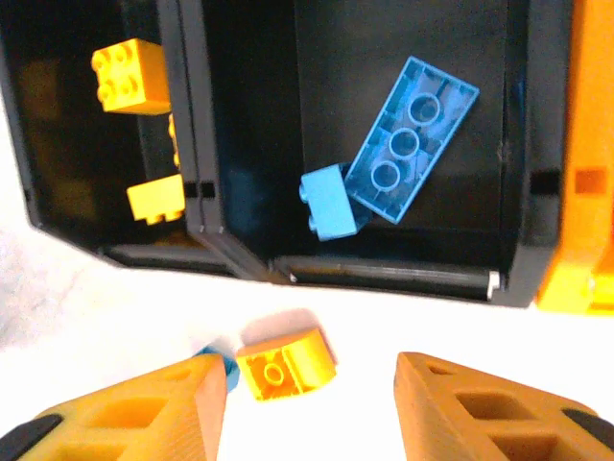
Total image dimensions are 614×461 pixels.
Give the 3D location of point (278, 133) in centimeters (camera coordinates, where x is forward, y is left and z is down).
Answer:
(18.5, 1.2, -4.8)

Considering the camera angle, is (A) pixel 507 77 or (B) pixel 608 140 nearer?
(B) pixel 608 140

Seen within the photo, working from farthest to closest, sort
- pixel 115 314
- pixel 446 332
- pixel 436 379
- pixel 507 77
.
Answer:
pixel 115 314 > pixel 446 332 > pixel 507 77 > pixel 436 379

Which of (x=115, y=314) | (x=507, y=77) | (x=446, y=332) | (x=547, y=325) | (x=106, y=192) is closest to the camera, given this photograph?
(x=507, y=77)

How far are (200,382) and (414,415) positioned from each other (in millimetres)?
44

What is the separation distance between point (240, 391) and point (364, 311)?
4.72 inches

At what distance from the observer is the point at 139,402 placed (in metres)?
0.071

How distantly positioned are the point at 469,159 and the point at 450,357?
104mm

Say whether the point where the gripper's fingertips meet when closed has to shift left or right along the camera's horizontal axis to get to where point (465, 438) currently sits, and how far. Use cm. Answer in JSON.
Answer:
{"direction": "right", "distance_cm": 2.3}

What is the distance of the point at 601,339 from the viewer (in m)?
0.170

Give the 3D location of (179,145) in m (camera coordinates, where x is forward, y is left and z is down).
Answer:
(0.148, 0.048, -0.034)

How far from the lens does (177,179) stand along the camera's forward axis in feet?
0.700

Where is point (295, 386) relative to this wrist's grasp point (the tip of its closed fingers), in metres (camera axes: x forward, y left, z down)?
(0.130, 0.005, 0.057)

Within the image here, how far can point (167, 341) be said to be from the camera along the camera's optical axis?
0.294 metres

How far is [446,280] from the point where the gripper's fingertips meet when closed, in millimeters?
84

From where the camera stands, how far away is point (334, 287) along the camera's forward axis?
18.0 centimetres

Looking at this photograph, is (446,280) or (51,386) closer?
(446,280)

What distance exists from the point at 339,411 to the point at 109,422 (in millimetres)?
199

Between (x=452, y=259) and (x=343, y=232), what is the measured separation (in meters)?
0.048

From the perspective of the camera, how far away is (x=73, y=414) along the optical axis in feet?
0.208

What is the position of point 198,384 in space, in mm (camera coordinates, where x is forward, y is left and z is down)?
(74, 20, 30)

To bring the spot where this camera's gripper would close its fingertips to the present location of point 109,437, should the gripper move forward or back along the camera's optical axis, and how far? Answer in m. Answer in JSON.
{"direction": "back", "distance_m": 0.035}

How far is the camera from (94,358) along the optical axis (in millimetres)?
342

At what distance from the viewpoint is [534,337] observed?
0.181 metres

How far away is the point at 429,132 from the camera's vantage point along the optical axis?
0.161 meters

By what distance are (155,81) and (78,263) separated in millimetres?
193
